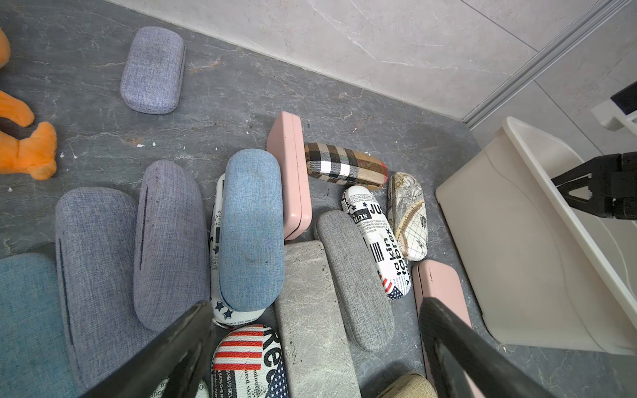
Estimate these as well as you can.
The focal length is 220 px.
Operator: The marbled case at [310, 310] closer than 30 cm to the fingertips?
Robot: Yes.
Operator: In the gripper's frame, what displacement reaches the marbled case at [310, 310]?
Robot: Left 0.8 cm, down 12.3 cm, forward 9.2 cm.
